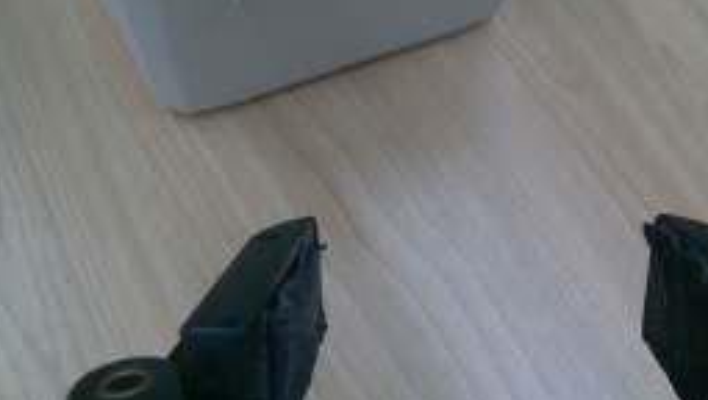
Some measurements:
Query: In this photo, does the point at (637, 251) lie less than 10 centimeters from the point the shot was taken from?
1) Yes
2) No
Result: 2)
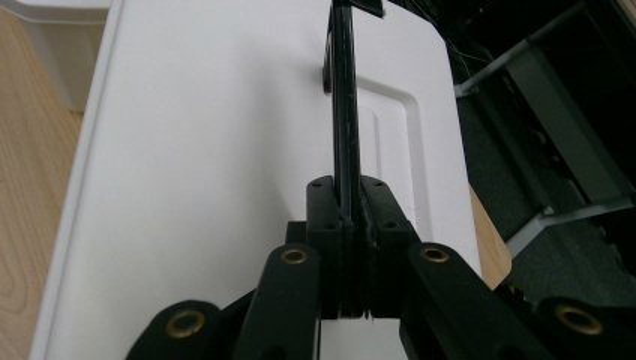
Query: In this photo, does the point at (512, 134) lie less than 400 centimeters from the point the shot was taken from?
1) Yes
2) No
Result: 1)
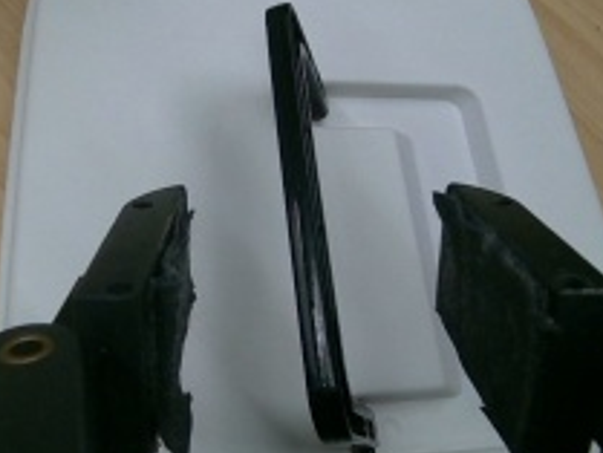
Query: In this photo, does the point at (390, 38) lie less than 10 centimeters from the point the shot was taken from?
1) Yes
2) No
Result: 2)
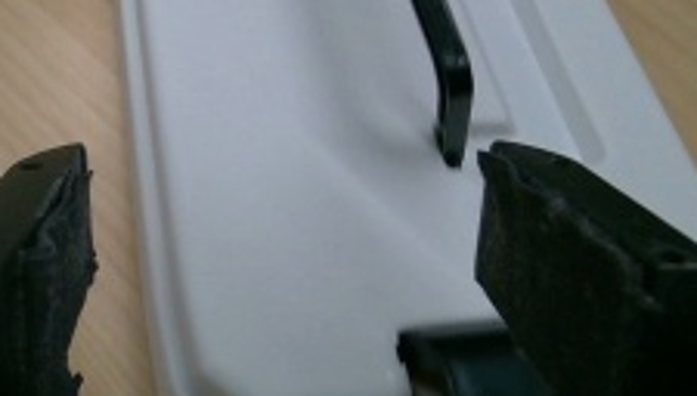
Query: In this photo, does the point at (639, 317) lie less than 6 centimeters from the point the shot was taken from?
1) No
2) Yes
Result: 1)
